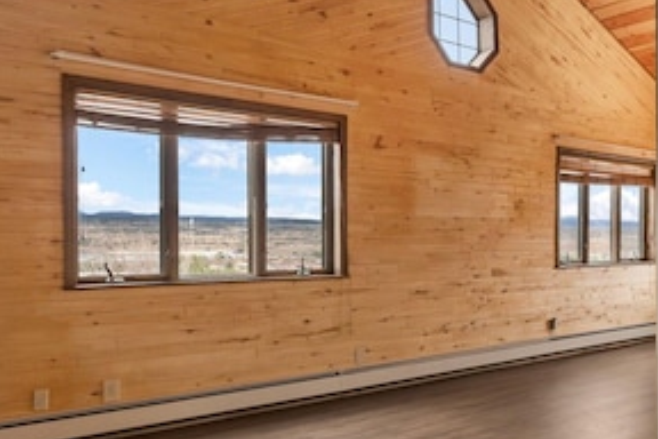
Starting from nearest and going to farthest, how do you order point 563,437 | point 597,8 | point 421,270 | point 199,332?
1. point 563,437
2. point 199,332
3. point 421,270
4. point 597,8

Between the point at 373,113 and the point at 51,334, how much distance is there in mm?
2814

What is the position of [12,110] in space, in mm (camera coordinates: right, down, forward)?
(-1718, -593, 4408)

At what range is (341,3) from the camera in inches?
220

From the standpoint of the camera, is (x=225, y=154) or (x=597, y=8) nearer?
(x=225, y=154)

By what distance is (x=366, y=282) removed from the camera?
18.5 feet

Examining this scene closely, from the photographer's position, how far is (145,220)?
16.3 feet

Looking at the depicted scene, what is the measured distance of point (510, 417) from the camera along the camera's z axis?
4.56 metres

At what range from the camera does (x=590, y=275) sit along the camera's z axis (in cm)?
723

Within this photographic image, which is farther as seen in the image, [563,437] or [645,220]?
[645,220]

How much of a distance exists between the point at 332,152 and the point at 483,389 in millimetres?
2263

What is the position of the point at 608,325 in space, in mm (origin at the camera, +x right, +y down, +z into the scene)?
(3163, 1201, 7375)

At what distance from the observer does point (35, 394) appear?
437 centimetres

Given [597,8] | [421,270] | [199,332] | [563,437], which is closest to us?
[563,437]

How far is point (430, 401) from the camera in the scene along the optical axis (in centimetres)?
515

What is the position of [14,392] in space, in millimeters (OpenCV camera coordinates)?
(-1722, 991, 4326)

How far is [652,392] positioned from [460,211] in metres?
2.27

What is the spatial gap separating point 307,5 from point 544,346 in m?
3.93

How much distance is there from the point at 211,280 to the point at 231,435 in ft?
3.66

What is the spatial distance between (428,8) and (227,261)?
2.77 meters

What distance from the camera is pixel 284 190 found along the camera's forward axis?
5.51 metres

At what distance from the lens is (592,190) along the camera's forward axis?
7572 mm
